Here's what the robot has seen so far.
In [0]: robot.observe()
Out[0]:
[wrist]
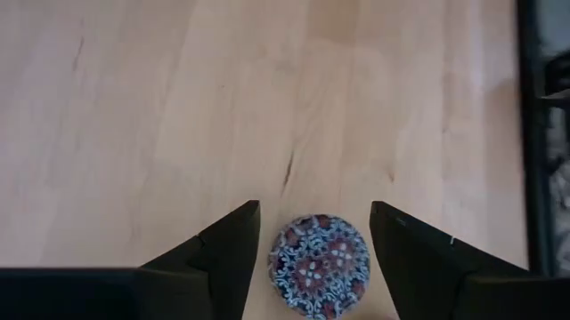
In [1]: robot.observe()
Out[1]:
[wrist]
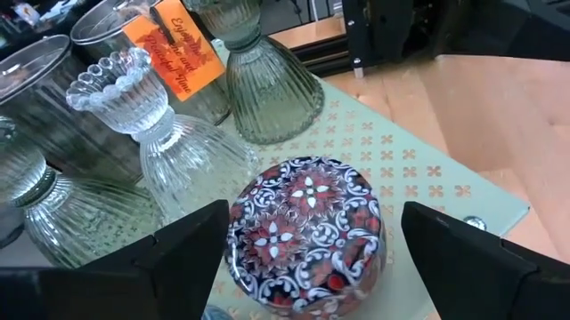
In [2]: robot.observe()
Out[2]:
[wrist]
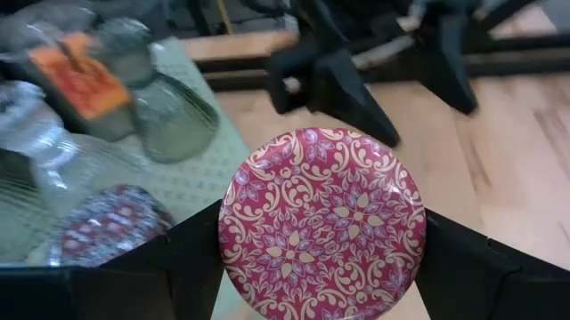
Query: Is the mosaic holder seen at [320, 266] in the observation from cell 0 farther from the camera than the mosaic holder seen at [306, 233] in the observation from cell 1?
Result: yes
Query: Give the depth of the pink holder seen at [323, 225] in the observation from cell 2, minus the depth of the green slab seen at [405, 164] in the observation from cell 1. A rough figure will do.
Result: -7 cm
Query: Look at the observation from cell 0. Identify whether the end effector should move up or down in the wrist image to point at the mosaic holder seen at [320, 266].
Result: down
